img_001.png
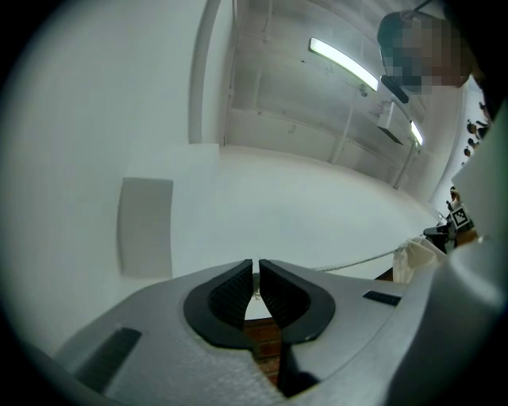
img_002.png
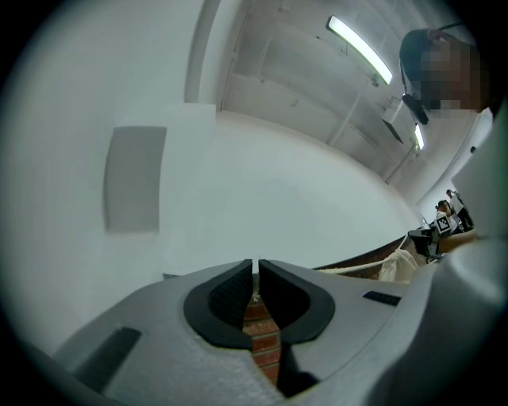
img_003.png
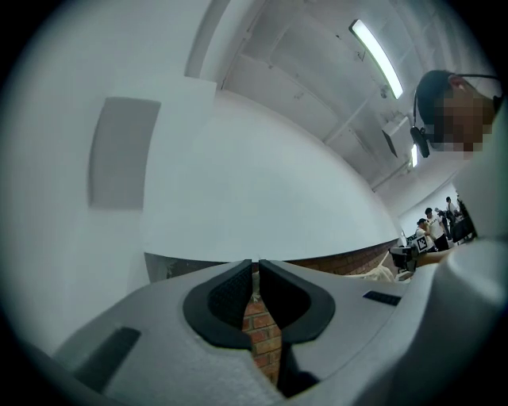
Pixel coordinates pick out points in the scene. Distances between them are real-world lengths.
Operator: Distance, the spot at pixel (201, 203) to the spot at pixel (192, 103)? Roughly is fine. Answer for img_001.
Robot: About 55cm
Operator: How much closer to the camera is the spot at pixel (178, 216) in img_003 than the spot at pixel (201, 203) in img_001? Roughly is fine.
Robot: 20cm
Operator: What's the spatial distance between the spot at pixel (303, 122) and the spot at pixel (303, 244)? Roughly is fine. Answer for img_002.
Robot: About 180cm
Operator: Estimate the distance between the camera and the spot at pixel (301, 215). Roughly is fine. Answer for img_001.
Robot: About 56cm
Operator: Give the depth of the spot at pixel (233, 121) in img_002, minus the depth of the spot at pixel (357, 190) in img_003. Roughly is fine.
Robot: -28cm
